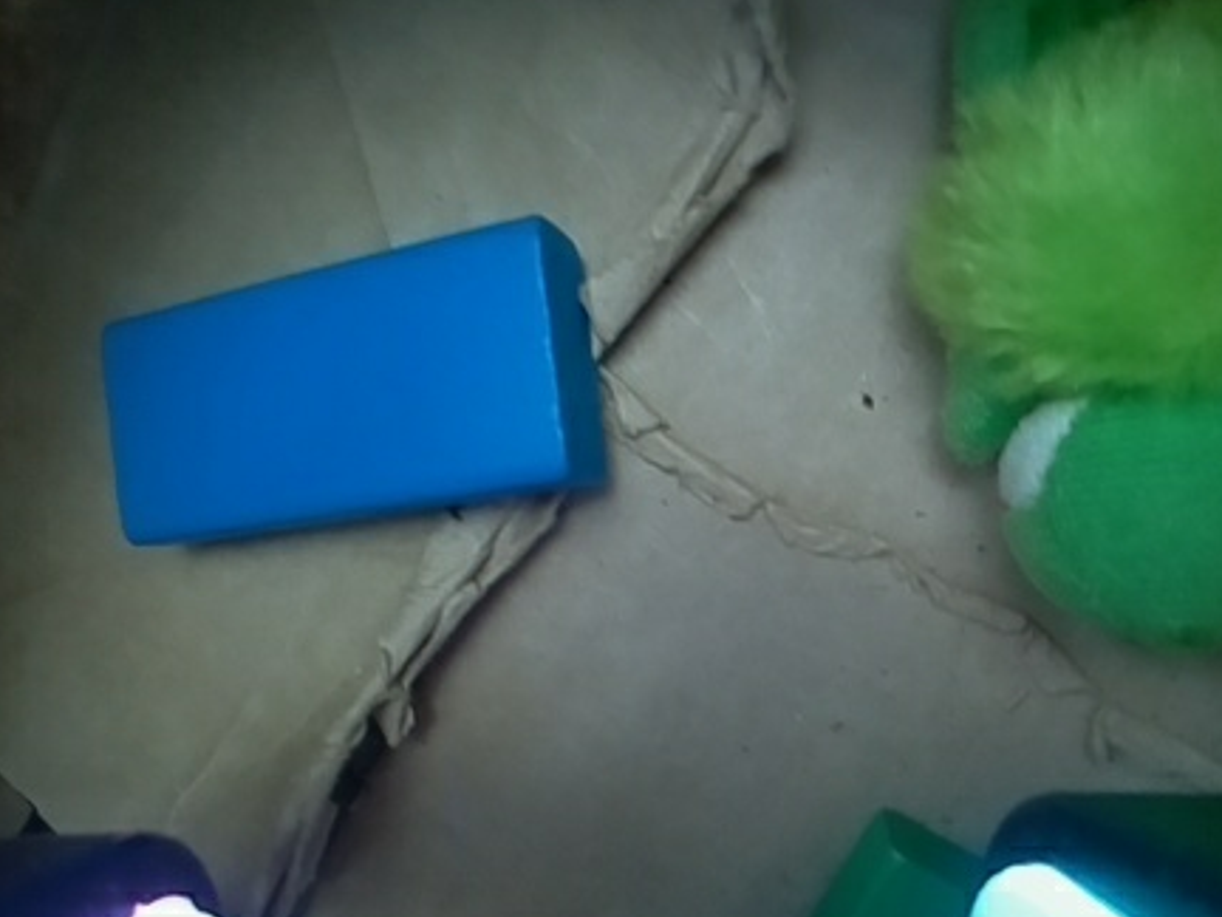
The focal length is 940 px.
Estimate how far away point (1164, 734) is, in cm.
11.6
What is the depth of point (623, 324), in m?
0.120
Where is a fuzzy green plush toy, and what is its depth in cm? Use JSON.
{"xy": [1172, 227], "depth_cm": 7.8}
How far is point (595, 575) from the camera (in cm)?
13.0
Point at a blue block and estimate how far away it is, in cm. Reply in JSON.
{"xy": [422, 375], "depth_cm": 11.2}
